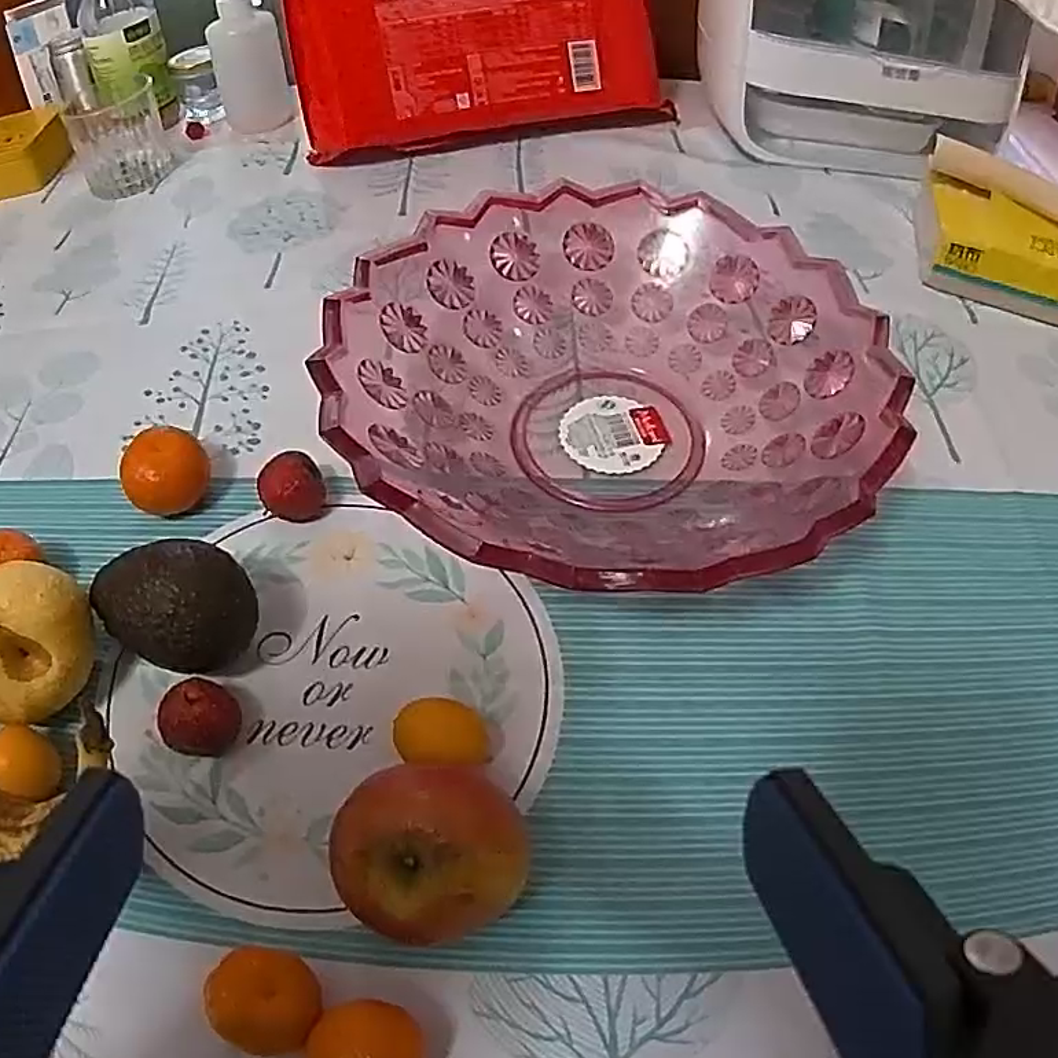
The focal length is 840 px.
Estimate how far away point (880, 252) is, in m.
0.505
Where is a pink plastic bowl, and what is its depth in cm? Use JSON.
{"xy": [496, 357], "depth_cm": 43.9}
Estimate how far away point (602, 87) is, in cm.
58.0
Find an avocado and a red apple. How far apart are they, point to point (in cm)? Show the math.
Avocado: pixel (176, 606), depth ≈ 32.5 cm
Red apple: pixel (428, 848), depth ≈ 25.3 cm
Difference across the image ≈ 12.4 cm
Depth difference = 32.5 - 25.3 = 7.2 cm
Distance = √(difference across the image² + depth difference²) = √(12.4² + 7.2²) = 14.3 cm
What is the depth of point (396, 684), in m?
0.348
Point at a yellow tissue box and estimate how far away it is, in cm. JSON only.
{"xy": [15, 153], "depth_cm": 62.6}
